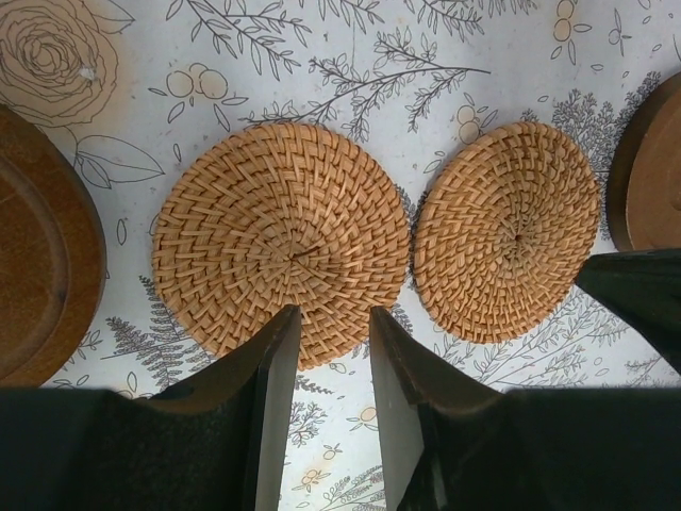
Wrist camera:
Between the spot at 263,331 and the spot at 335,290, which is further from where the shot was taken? the spot at 335,290
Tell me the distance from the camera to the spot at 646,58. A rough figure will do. 198 millimetres
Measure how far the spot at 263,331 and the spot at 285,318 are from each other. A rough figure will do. 12 millimetres
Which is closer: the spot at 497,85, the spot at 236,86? the spot at 236,86
